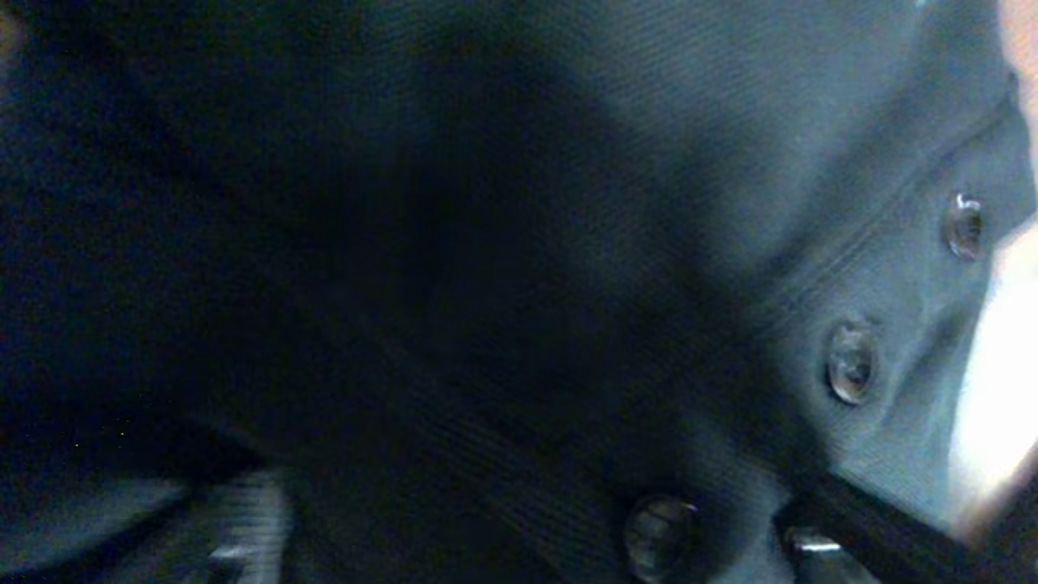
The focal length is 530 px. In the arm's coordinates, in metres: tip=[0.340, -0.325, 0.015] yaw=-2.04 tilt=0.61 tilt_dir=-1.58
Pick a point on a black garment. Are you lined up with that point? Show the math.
Black garment: pixel (466, 245)
Spot straight below the gripper: (517, 479)
Gap right in the picture ~ -0.012 m
Gap up in the picture ~ 0.043 m
Picture right, in the arm's axes = (cos(yaw), sin(yaw)) = (cos(-2.04), sin(-2.04)) = (-0.452, -0.892)
Picture up, in the arm's axes = (-sin(yaw), cos(yaw)) = (0.892, -0.452)
Move = gap right * picture right + gap up * picture up = -0.012 * (-0.452, -0.892) + 0.043 * (0.892, -0.452) = (0.044, -0.009) m
New position = tip + move = (0.340, -0.325) + (0.044, -0.009) = (0.384, -0.334) m
Distance to move = sqrt(0.044**2 + (-0.009)**2) = 0.045 m
Lined up (within 0.02 m)? 0.045 >= 0.02, so no
